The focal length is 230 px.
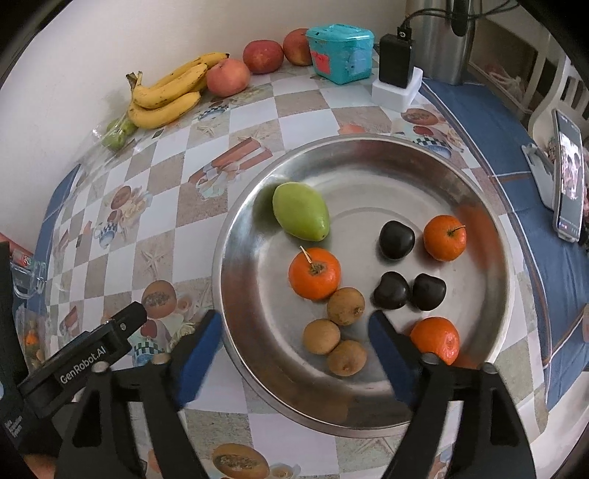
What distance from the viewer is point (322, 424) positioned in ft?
0.35

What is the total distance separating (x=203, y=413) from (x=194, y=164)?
26.8 centimetres

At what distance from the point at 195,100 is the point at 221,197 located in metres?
0.23

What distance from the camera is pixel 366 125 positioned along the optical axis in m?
0.22

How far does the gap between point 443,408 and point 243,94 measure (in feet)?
1.31

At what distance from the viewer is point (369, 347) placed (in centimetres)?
14.7

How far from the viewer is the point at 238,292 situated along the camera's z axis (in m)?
0.16

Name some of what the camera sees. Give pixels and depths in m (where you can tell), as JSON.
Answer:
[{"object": "steel tray", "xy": [236, 258], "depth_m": 0.167}, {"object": "white block", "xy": [392, 96], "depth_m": 0.205}, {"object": "teal box", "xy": [341, 52]}, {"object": "metal jug", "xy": [453, 41]}, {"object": "stand", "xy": [540, 176]}, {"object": "green mango", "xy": [300, 210], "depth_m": 0.158}]

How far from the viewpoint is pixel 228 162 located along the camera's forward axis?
232mm

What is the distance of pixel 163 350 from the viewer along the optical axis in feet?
0.57

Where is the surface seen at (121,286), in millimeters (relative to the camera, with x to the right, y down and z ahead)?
(-204, 39, 210)

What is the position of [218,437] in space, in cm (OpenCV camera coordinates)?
(-6.4, 15.6, 13.7)

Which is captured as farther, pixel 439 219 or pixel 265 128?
pixel 265 128

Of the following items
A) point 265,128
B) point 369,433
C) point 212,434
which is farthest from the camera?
point 265,128

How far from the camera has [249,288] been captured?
6.64 inches

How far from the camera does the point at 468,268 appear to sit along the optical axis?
0.15m

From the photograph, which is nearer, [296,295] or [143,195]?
[296,295]

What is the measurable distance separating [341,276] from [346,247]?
24 millimetres
